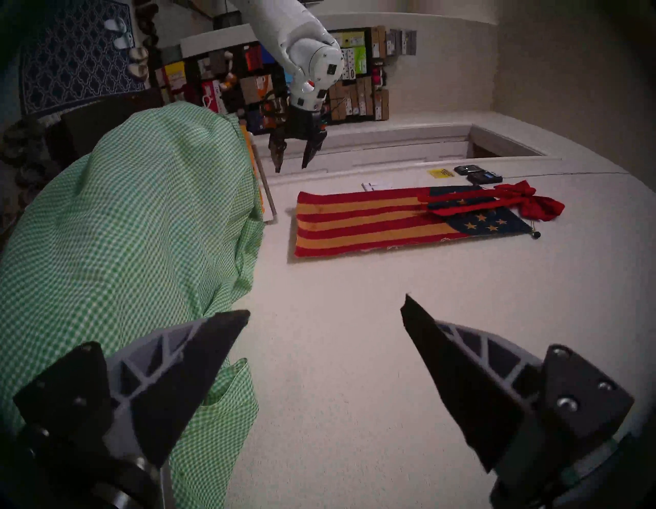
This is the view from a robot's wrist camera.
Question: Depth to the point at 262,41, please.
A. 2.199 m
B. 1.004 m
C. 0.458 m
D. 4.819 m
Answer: C. 0.458 m

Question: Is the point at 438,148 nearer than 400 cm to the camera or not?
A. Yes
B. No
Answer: A. Yes

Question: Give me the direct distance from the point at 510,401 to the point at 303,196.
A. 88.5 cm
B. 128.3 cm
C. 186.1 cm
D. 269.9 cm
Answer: A. 88.5 cm

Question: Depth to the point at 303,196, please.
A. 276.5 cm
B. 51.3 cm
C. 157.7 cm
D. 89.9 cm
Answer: D. 89.9 cm

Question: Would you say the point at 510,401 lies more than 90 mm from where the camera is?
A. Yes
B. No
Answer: B. No

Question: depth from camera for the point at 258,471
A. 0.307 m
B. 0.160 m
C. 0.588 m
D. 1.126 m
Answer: A. 0.307 m

